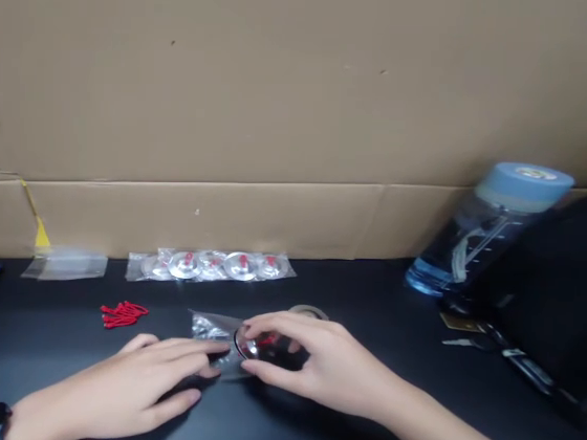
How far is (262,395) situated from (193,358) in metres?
0.09

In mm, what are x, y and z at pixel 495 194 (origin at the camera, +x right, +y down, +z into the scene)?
(214, -37, 420)

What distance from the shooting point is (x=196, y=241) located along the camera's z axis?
478mm

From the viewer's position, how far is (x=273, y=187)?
442mm

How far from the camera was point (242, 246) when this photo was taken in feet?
1.65

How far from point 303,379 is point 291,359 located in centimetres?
6.1

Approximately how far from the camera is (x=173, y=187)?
1.321 ft

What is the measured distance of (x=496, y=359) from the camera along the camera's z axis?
454 millimetres

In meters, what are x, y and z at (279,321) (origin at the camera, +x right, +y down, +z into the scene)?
(-0.014, 0.125, 0.309)

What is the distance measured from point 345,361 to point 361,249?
0.31m

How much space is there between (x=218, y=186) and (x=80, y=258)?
0.852 ft

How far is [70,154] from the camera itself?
33.9 centimetres

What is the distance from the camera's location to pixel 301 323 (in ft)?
1.00

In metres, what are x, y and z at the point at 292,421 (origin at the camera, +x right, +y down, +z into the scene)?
(-0.002, 0.264, 0.330)

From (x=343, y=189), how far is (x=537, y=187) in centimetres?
19.3

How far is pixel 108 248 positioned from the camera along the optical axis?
44.7 centimetres

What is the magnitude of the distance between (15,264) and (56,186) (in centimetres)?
18.5

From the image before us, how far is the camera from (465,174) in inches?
19.75
